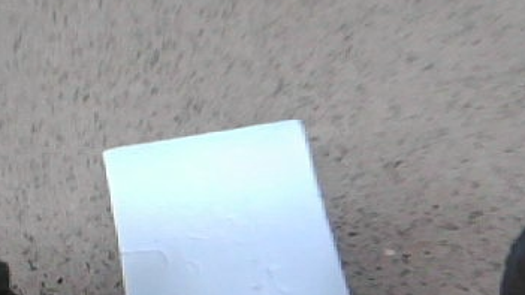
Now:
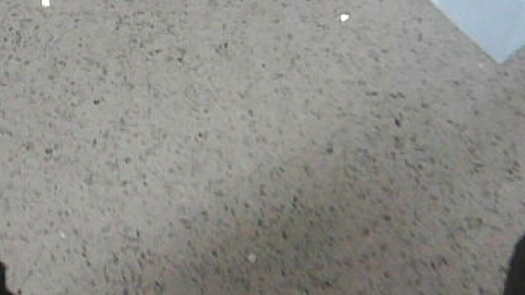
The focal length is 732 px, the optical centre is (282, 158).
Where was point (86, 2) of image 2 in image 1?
[247, 50]
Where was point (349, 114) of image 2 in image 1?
out of view
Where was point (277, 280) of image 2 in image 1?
out of view
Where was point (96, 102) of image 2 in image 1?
hidden
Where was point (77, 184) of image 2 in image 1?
hidden
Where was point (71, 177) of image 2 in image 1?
hidden
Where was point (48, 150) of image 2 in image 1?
hidden
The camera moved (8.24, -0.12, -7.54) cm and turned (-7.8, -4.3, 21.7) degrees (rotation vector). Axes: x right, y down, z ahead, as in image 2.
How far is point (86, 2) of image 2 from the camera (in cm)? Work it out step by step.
Match in image 1: (247, 50)
Lens distortion: small
Corrected for the turn = (247, 50) rotated by (7.8, 4.3, -21.7) degrees = (243, -41)
Parallax in x = 243 - 86 = 157 px
Pixels from centre = 243 - 282 = -39 px
Depth = (focal length * move right - pixels from centre * move ahead) / parallax = (732 * 8.24 - (-39) * (-7.54)) / 157 = (6031.68 - 294.06) / 157 = 5737.62 / 157 = 36.5 cm
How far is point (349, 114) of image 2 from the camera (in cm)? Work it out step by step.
Match in image 1: out of view, so can't triangulate
Depth by eye ~ 33.4 cm
